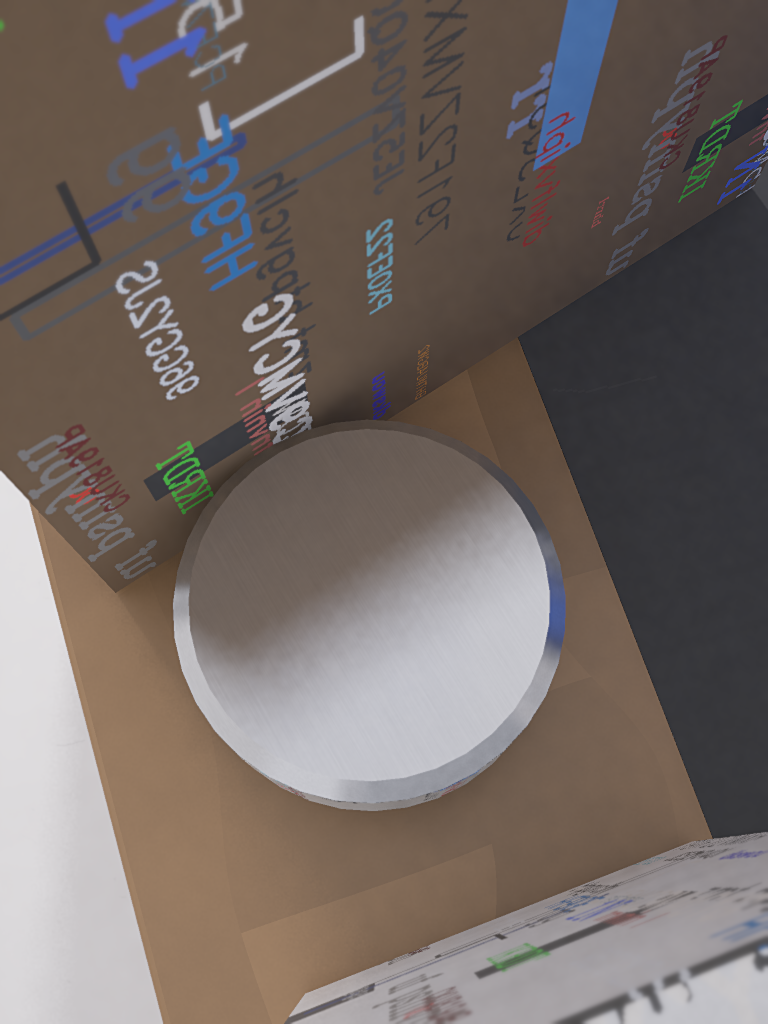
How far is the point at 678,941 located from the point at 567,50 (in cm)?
14.3

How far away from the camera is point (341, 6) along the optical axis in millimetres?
143

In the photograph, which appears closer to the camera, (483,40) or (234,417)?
(483,40)

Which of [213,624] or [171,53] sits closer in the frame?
[171,53]

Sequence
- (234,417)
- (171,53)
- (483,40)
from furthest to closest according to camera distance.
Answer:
(234,417)
(483,40)
(171,53)

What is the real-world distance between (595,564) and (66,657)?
0.760 meters

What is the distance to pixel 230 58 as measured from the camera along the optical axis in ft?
0.456

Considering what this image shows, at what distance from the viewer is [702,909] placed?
13.1cm

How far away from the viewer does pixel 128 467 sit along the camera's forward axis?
21.7 centimetres

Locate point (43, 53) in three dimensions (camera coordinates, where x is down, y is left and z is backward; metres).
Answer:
(-0.051, 0.038, -0.121)

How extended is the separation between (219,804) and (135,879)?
2.5 cm

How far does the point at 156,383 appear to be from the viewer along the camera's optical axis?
196 millimetres

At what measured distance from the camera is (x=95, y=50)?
4.92 inches

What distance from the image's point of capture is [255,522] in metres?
0.239

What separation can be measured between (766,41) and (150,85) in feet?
0.503

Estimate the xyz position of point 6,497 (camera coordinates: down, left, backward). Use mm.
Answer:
(-13, 343, -996)

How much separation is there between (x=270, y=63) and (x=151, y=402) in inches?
2.90

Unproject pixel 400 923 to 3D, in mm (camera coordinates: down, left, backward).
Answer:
(92, -4, -245)

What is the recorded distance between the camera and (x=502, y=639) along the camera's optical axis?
0.756ft

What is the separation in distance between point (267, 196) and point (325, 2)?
0.034m

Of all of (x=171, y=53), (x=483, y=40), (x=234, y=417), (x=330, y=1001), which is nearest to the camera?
(x=171, y=53)

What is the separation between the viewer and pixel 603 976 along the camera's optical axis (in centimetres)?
11.0
